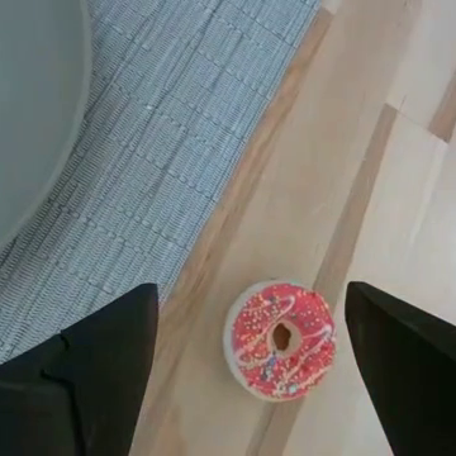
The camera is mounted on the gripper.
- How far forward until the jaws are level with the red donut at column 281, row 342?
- about 4.6 centimeters
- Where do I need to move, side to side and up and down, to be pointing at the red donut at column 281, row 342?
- 1.6 centimeters right and 4.4 centimeters down
